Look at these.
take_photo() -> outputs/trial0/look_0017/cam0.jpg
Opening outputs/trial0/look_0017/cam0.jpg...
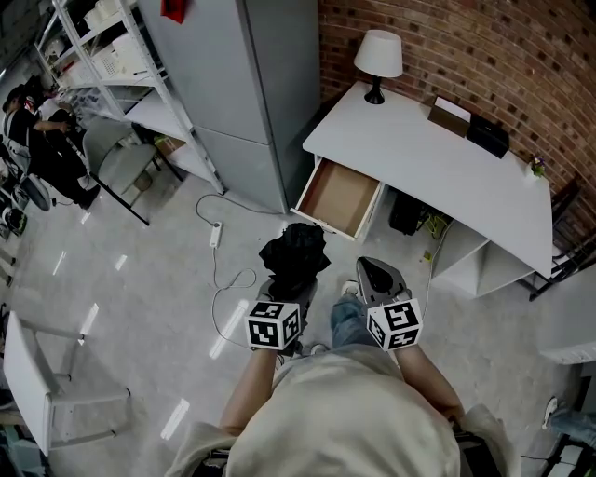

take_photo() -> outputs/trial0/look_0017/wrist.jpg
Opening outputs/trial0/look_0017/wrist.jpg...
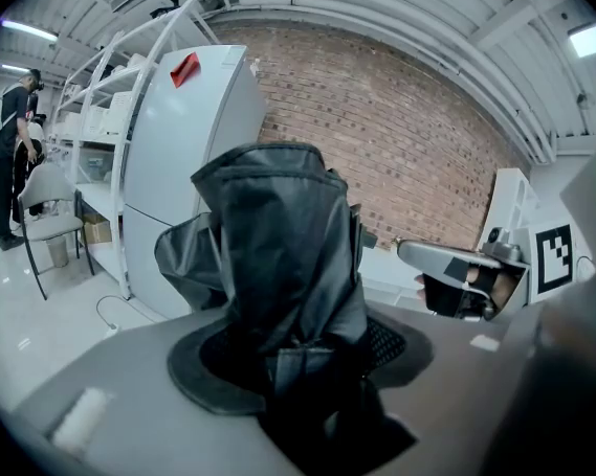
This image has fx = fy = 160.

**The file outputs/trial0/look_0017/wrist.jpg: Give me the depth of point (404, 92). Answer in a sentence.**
I'd estimate 82.8 cm.

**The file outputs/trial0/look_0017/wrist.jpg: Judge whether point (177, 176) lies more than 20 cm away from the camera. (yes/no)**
Yes.

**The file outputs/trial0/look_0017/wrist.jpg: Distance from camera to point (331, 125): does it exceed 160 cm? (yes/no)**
No.

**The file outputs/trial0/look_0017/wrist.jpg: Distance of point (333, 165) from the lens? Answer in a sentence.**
The depth is 105.8 cm.

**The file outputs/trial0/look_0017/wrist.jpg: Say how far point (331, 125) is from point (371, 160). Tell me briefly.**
About 40.4 cm.

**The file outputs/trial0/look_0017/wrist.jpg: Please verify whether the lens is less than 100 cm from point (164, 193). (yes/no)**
Yes.

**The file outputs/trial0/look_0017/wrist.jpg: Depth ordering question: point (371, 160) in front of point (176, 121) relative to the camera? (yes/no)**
No.

